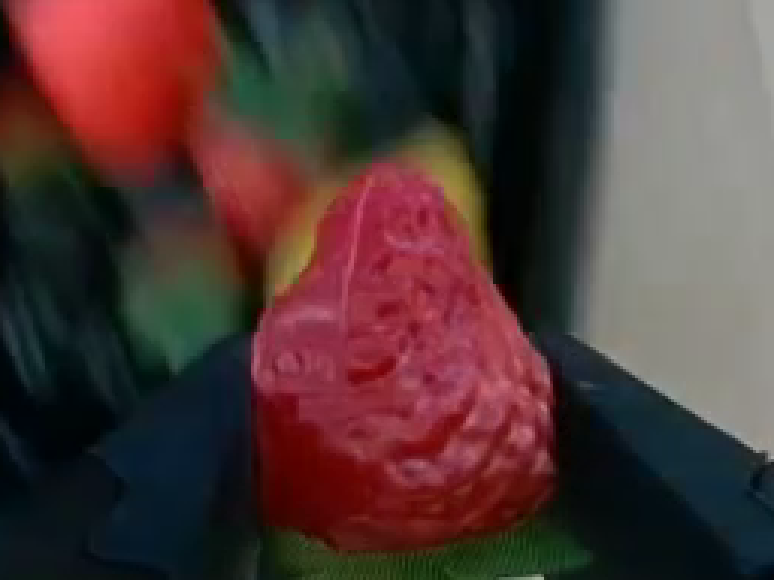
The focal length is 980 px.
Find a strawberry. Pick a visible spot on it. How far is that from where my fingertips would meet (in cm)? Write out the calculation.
Where the fingertips would meet: at (399, 380), depth ≈ 11.0 cm
Strawberry: at (403, 397), depth ≈ 8.1 cm
Forward = object depth - fingertip depth = 8.1 - 11.0 = -2.9 cm
Right of the fingertips ≈ -0.2 cm
Down from the fingertips ≈ -0.3 cm
Total distance = √(forward² + right² + down²) = √((-2.9)² + (-0.2)² + (-0.3)²) = 2.9 cm
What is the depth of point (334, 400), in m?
0.083
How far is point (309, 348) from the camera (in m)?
0.085
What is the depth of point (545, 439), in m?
0.087
